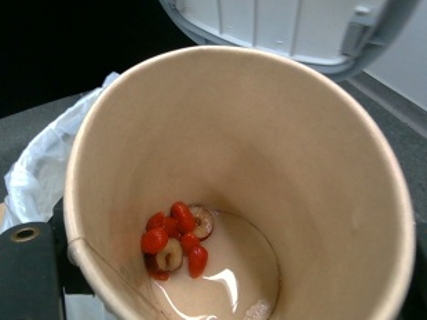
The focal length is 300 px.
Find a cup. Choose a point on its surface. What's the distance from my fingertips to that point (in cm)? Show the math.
Where the fingertips would meet: pixel (210, 172), depth ≈ 11.2 cm
Cup: pixel (240, 146), depth ≈ 13.9 cm
Forward = object depth − fingertip depth = 13.9 − 11.2 = 2.7 cm
Right of the fingertips ≈ 1.6 cm
Down from the fingertips ≈ -1.0 cm
Distance = √(forward² + right² + down²) = √(2.7² + 1.6² + (-1.0)²) = 3.3 cm
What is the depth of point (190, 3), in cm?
26.0
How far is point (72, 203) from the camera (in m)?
0.066
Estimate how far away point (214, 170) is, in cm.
16.1
